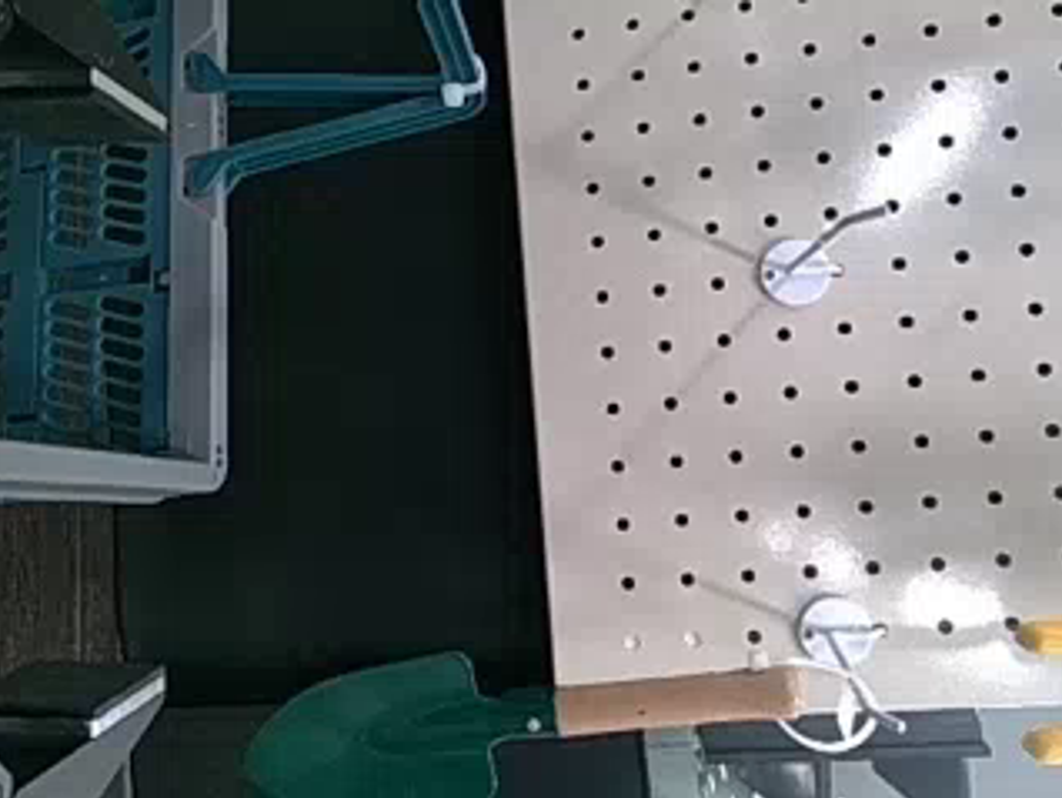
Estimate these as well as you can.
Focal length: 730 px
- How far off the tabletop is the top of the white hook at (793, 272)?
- approx. 7.5 cm
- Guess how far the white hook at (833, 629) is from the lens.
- approx. 33.7 cm
